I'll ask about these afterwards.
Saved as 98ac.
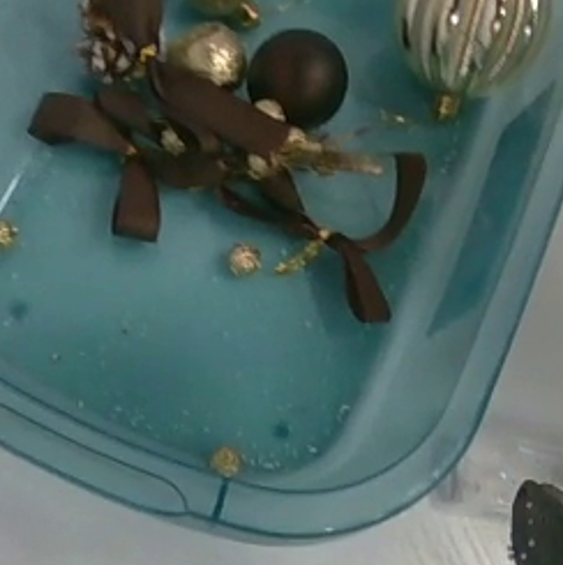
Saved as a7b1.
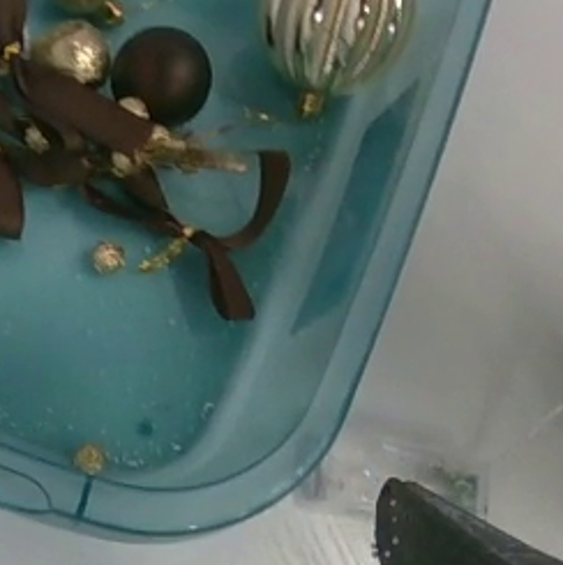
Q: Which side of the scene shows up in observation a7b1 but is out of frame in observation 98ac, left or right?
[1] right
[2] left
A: [1] right
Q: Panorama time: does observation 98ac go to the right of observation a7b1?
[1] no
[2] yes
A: [1] no
